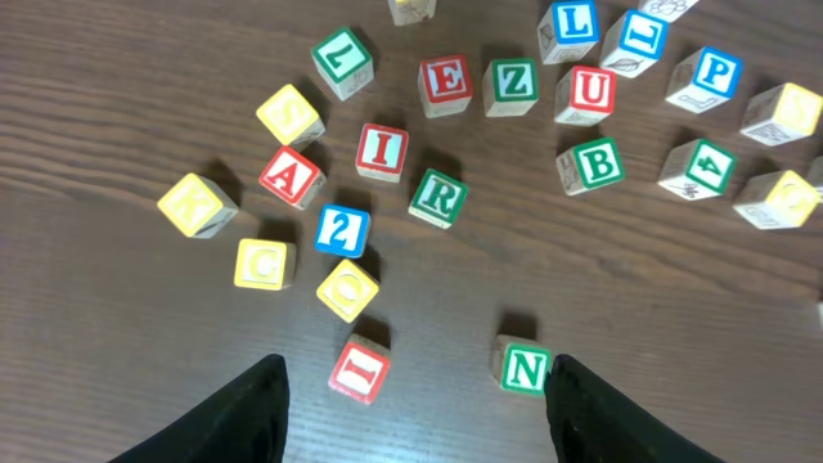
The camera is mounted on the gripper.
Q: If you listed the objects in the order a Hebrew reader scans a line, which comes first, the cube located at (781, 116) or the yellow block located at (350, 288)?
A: the cube
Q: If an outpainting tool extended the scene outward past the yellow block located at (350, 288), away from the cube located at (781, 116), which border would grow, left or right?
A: left
